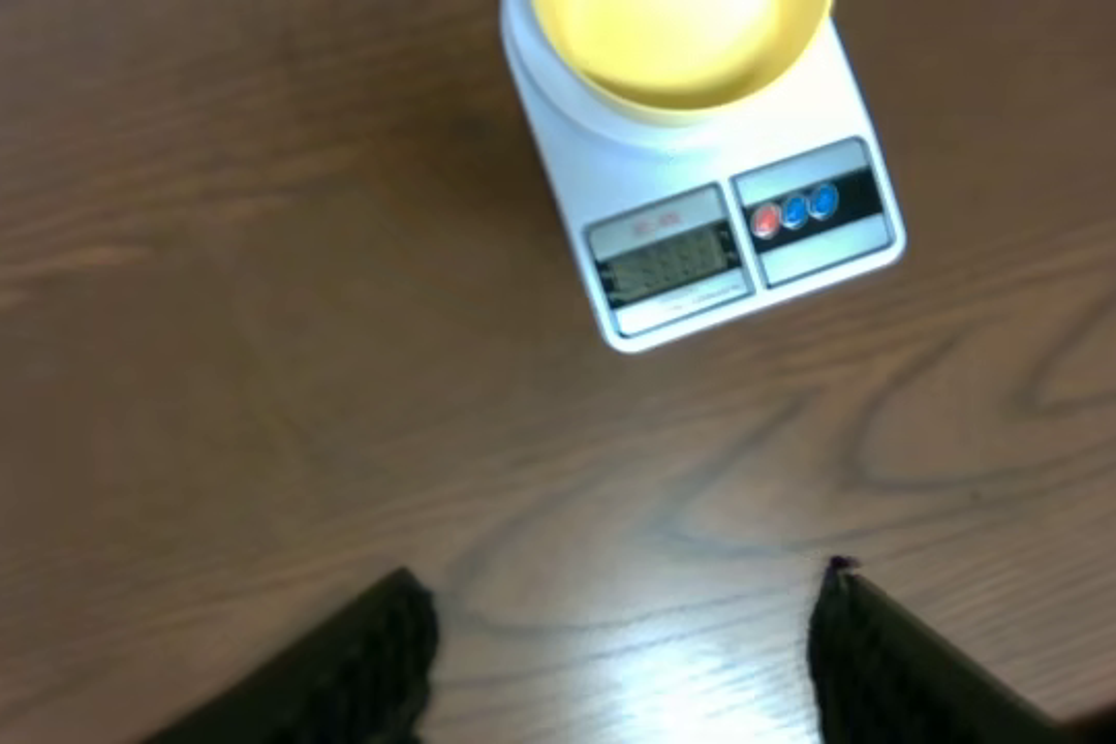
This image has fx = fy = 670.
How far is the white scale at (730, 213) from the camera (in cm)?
31.8
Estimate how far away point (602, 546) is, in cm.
32.5
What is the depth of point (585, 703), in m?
0.321
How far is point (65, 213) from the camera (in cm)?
32.5
